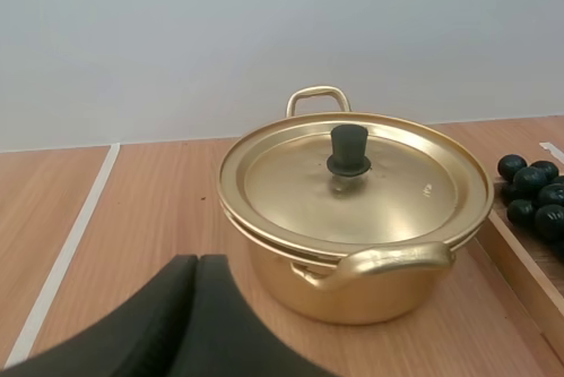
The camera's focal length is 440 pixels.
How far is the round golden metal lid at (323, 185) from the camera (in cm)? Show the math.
Real size ≈ 16.6 cm
Opposite edges: (221, 194), (485, 172)
Size in the image = √((485 − 221)² + (194 − 172)²) = 265 px
Distance = focal length × real size ÷ size in the image = 440 × 16.6 ÷ 265 = 27.6 cm
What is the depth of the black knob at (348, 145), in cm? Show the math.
Real size ≈ 3.2 cm
Opposite edges: (348, 125), (348, 176)
Size in the image = 176 − 125 = 51 px
Distance = focal length × real size ÷ size in the image = 440 × 3.2 ÷ 51 = 27.6 cm
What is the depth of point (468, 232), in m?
0.227
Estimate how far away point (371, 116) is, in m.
0.348
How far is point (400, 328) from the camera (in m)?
0.265
